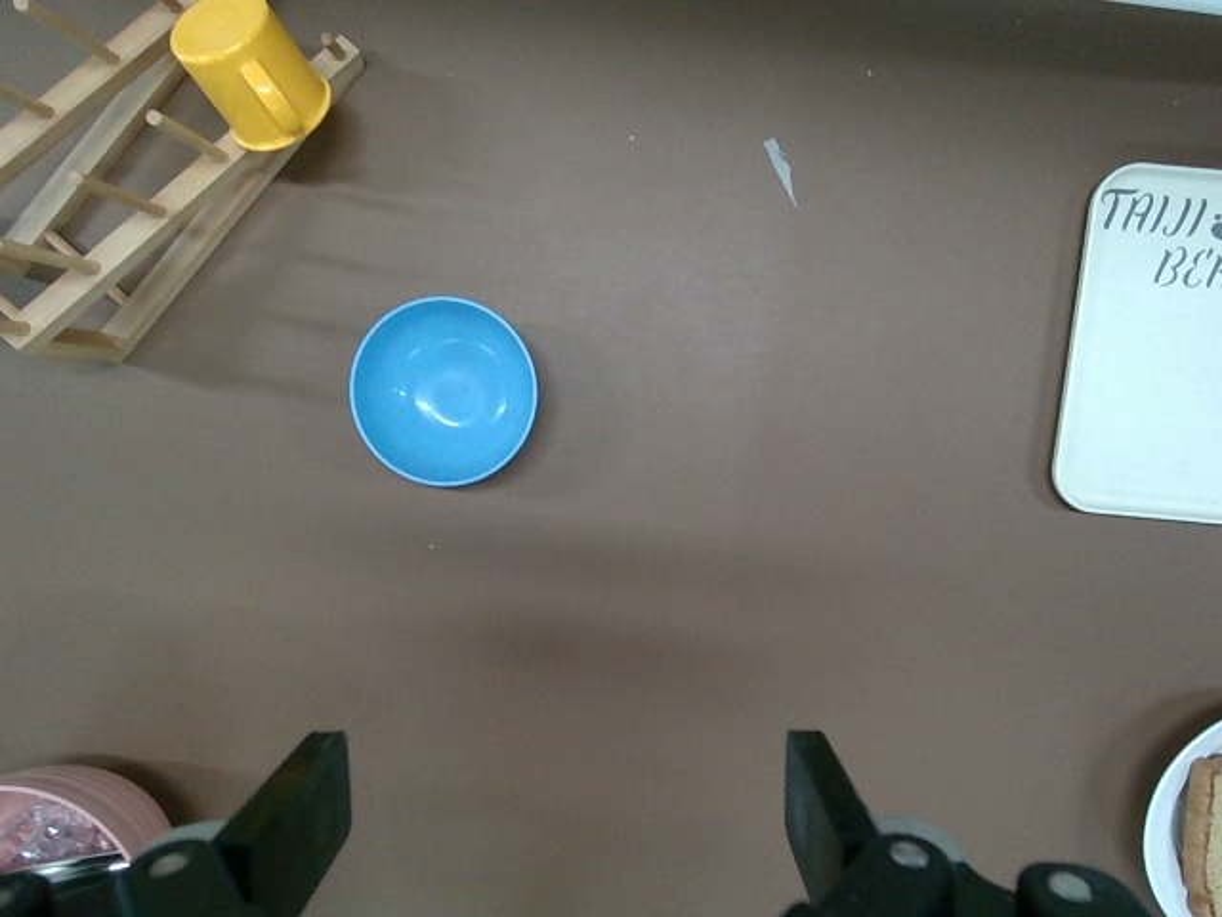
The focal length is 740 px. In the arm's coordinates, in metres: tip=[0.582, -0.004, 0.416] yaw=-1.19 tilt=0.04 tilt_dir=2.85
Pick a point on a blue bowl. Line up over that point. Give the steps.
Blue bowl: pixel (443, 392)
Going straight down, the gripper lands at: (618, 481)
Error right in the picture: about -0.132 m
Error up in the picture: about 0.072 m
Picture right, in the arm's axes = (cos(yaw), sin(yaw)) = (cos(-1.19), sin(-1.19)) = (0.372, -0.928)
Picture up, in the arm's axes = (-sin(yaw), cos(yaw)) = (0.928, 0.372)
Move = error right * picture right + error up * picture up = -0.132 * (0.372, -0.928) + 0.072 * (0.928, 0.372) = (0.018, 0.149) m
Target = tip + move = (0.582, -0.004) + (0.018, 0.149) = (0.600, 0.145) m
Length of the move = sqrt(0.018^2 + 0.149^2) = 0.150 m
Lined up before the move (within 0.02 m)? 0.150 >= 0.02, so no
